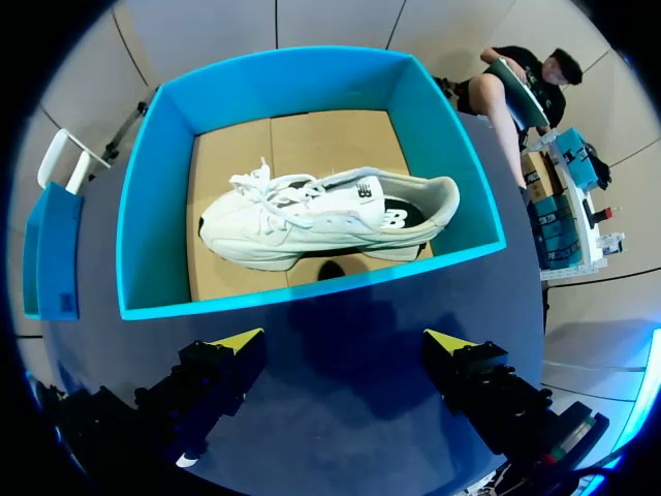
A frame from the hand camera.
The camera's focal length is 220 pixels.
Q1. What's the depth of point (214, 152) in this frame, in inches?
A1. about 10.9 in

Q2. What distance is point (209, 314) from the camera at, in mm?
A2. about 249 mm

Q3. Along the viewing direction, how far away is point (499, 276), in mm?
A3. about 329 mm

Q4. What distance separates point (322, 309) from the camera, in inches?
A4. about 10.8 in

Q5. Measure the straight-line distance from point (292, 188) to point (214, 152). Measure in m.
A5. about 0.200 m

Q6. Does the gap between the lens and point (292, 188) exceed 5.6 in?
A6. yes

